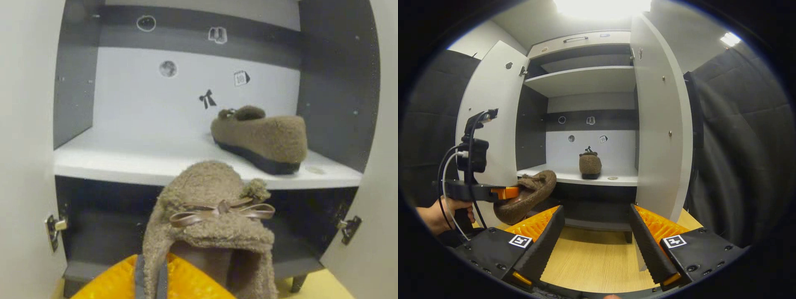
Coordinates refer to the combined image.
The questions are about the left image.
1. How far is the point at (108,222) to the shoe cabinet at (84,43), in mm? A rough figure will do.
407 millimeters
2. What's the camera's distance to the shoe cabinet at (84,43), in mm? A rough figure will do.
356 millimeters
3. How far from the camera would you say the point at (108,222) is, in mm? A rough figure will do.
449 millimeters
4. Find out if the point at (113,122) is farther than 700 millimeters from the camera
No
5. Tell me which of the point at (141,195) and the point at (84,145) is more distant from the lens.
The point at (141,195)
